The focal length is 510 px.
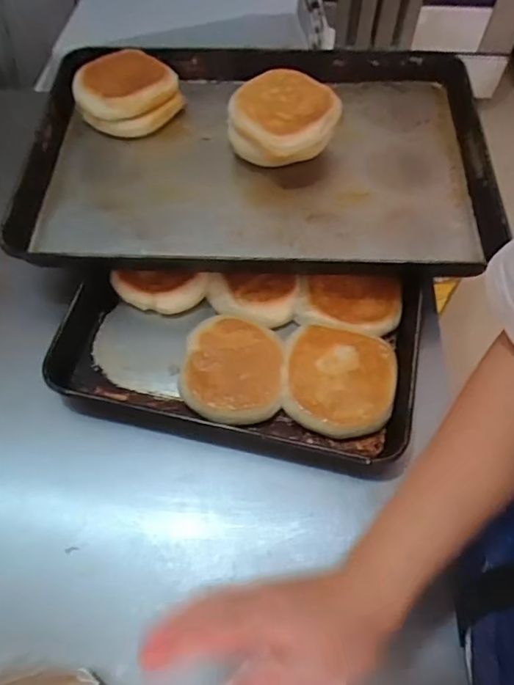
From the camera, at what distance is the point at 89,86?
78.2 cm

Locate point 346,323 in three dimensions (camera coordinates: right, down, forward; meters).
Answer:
(0.106, -0.023, 0.610)

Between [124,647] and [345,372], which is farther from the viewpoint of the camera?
[345,372]

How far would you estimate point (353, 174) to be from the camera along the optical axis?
2.286 ft

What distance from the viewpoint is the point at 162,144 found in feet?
2.416

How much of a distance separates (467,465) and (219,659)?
0.671 feet

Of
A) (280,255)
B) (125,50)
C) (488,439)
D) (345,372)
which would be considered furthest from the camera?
(125,50)

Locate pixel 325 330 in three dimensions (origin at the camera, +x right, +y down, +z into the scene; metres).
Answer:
(0.081, -0.014, 0.607)

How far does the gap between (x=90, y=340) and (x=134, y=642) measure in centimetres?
33.9

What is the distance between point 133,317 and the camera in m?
0.660

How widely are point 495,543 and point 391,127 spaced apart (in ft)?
1.929

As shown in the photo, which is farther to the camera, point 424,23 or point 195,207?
point 424,23

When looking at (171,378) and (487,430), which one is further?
(171,378)

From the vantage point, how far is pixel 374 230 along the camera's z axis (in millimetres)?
665

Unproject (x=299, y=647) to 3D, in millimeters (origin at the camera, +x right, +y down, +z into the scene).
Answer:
(26, 184, 310)

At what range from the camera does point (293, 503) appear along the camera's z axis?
1.769ft

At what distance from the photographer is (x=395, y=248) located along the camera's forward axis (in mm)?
645

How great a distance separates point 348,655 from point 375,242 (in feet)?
1.568

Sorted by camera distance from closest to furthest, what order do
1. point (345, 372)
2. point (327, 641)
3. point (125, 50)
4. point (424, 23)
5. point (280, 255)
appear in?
1. point (327, 641)
2. point (345, 372)
3. point (280, 255)
4. point (125, 50)
5. point (424, 23)

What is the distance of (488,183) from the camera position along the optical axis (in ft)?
2.106

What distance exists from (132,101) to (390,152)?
369 mm

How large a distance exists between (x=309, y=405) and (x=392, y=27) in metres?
1.569

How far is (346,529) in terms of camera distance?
532 millimetres
